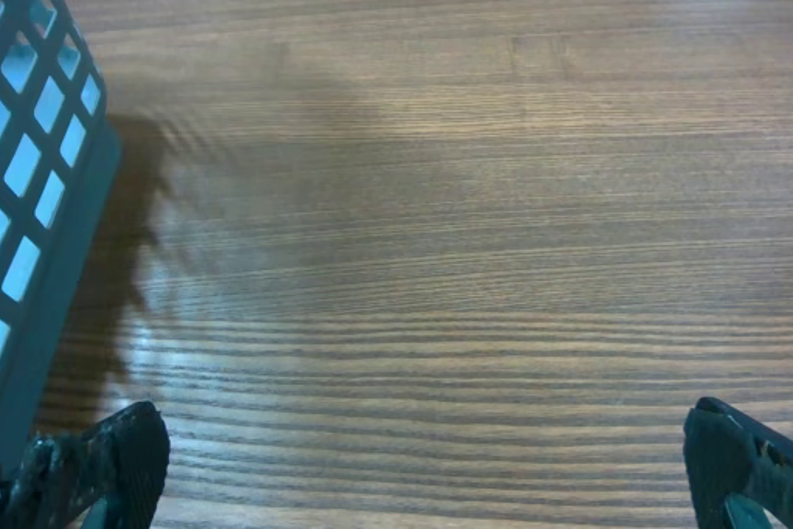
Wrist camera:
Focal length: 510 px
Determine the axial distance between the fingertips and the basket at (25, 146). 0.135 metres
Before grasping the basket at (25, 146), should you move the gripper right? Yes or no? No
